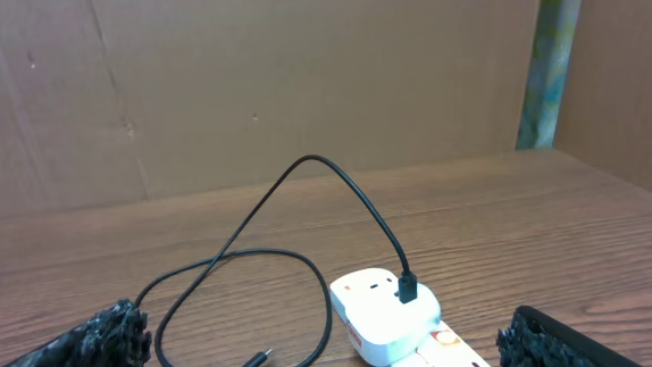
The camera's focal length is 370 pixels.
The distance from the camera to the cardboard wall @ [257, 89] is 22.7 inches.
Of the white adapter @ [386, 316] and the point at [308, 73], the more remote from the camera is the point at [308, 73].
The nearer to the camera, of the point at [421, 344] and the point at [10, 219], is the point at [421, 344].
